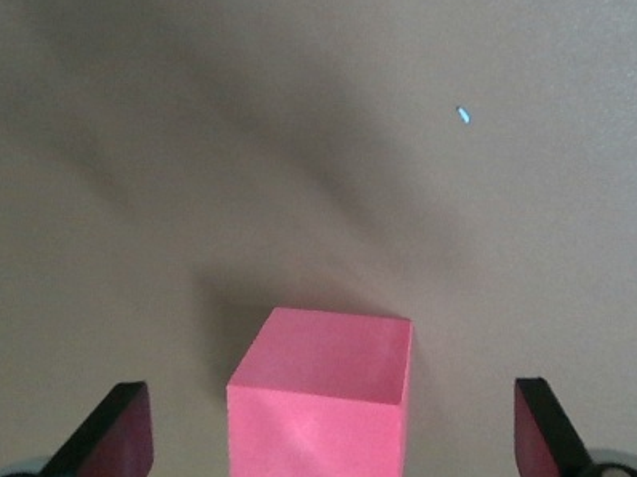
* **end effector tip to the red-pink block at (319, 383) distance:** 41 millimetres.
